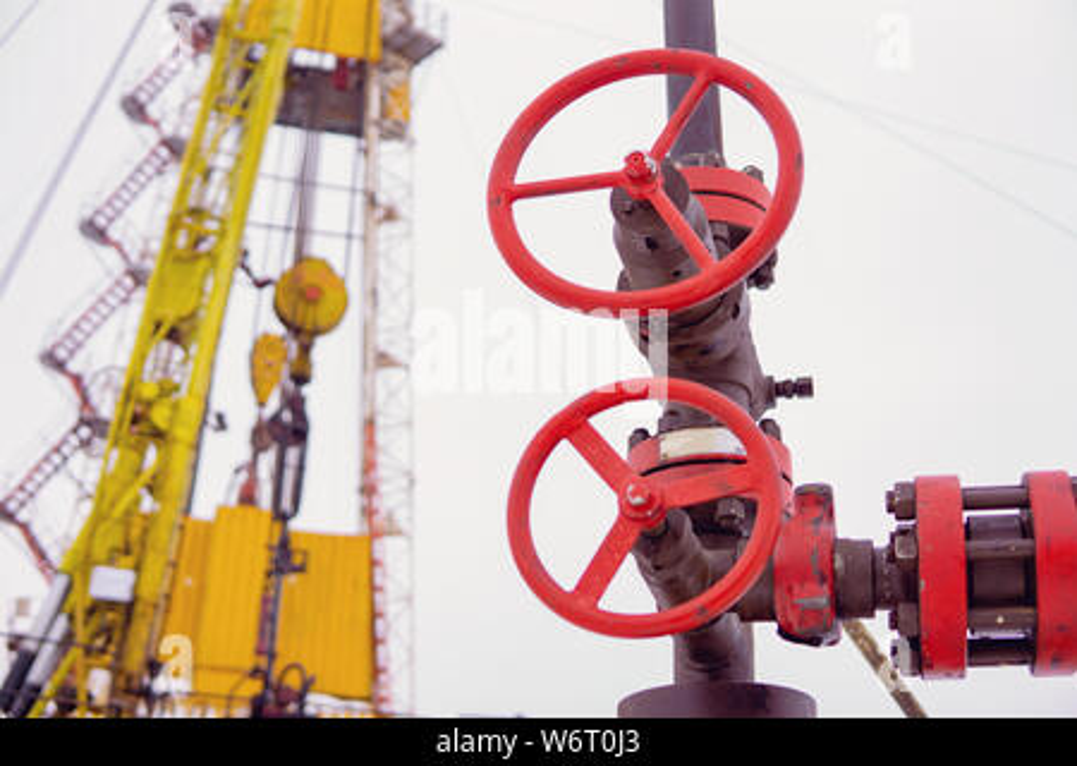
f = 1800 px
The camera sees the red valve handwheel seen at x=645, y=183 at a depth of 2.0 m.
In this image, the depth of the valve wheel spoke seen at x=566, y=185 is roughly 2.2 m.
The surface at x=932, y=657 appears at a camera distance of 1.9 m.
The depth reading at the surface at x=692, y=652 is 2.0 m.
